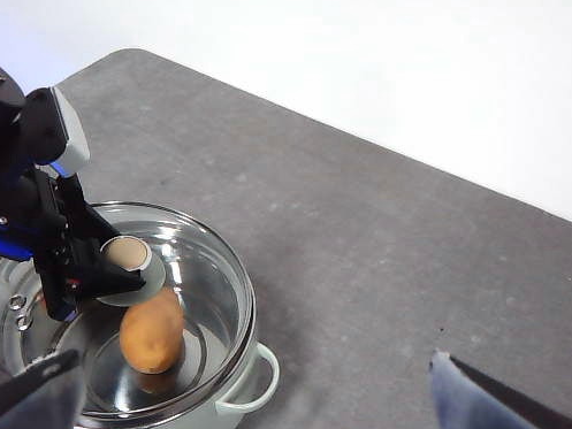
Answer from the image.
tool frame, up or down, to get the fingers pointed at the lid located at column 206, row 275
down
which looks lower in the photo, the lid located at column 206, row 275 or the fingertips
the fingertips
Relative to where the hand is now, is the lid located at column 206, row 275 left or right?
left
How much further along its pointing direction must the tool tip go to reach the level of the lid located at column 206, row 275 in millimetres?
403 millimetres
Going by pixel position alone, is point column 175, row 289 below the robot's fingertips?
no
